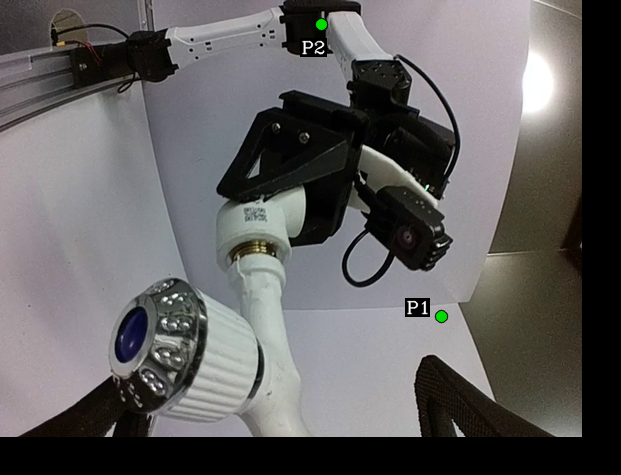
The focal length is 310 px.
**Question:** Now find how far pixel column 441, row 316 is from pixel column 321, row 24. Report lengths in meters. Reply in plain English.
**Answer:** Roughly 0.946 metres in a straight line.

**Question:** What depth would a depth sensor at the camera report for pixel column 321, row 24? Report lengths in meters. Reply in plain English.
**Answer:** Roughly 0.433 metres.

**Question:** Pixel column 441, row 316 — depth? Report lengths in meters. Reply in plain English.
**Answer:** 0.942 metres, roughly.

